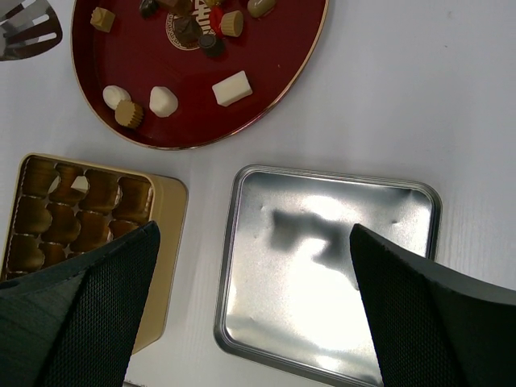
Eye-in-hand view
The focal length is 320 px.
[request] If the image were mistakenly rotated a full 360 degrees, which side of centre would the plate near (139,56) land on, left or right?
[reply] left
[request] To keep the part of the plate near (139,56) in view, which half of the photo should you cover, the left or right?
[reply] right
